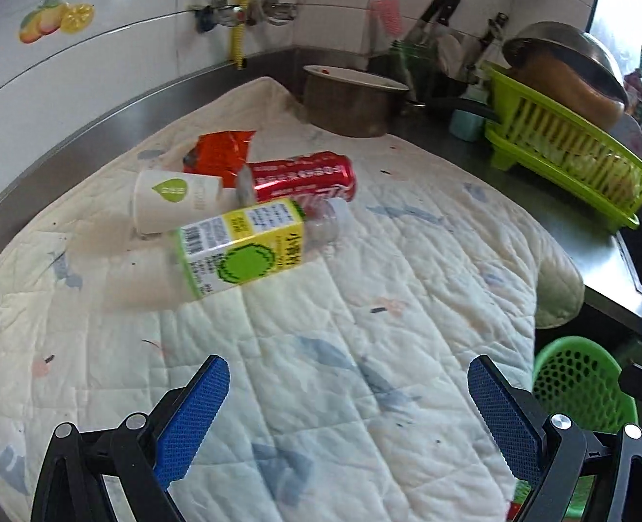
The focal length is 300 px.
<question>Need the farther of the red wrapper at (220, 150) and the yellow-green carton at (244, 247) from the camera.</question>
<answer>The red wrapper, I'd say.</answer>
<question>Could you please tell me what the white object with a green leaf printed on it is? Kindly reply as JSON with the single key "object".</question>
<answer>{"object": "paper cup"}</answer>
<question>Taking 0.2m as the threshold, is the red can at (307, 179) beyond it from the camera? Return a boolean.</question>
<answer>true</answer>
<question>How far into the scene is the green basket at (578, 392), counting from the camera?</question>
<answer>Looks like 0.326m.</answer>
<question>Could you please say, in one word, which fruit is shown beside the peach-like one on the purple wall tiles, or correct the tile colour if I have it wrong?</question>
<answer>White</answer>
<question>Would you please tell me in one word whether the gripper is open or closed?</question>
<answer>Open</answer>
